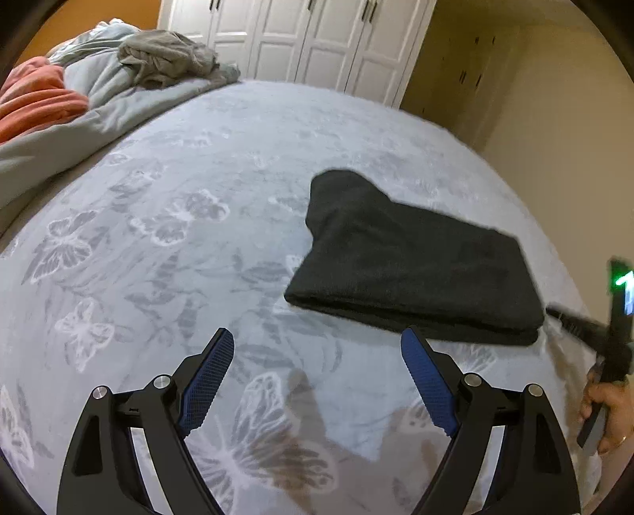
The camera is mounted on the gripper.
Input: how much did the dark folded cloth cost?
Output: i can't tell its price from a photo.
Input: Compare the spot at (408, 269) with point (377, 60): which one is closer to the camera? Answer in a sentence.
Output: The spot at (408, 269) and point (377, 60) differ in depth, and the closer of them is the spot at (408, 269).
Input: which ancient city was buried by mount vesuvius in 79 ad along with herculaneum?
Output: pompeii
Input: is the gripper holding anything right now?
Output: no, its jaws are open and empty.
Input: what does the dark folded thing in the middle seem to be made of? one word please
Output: fabric
